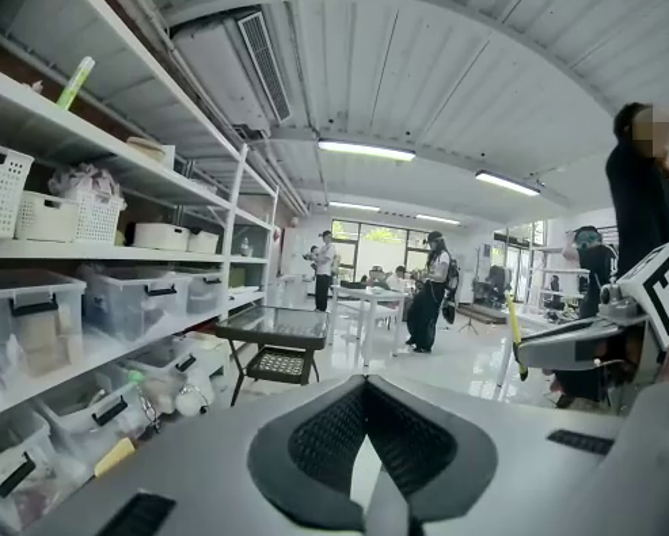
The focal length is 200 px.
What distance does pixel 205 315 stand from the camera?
138.2 cm

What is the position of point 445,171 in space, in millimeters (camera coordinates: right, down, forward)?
(1823, -1662, 2975)

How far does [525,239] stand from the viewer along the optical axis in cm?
407.0

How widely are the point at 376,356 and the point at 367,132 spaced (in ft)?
9.65

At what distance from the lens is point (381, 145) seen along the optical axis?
88.07 inches

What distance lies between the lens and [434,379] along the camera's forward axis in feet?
5.76

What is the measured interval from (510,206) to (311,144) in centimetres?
429.0

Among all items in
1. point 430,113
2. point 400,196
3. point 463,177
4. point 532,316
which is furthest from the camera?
point 400,196

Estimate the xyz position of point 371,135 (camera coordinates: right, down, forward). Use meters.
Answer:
(0.455, -1.845, 2.540)

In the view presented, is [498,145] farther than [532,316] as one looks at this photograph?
Yes

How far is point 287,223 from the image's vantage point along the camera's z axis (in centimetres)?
507.0

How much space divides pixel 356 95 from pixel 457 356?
342.3cm

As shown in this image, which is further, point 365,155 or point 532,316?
point 365,155

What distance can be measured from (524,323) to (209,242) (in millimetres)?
2669

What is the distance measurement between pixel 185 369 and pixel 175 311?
327 millimetres

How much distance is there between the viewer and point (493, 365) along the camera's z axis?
6.360ft

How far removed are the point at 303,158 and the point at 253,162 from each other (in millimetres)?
910

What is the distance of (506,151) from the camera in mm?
2025

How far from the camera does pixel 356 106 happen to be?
2.05 metres

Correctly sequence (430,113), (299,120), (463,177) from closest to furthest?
(430,113) < (299,120) < (463,177)

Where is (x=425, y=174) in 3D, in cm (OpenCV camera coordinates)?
(157.2, -169.9, 326.0)

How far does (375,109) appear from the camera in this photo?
6.718ft

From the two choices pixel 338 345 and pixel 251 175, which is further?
pixel 338 345
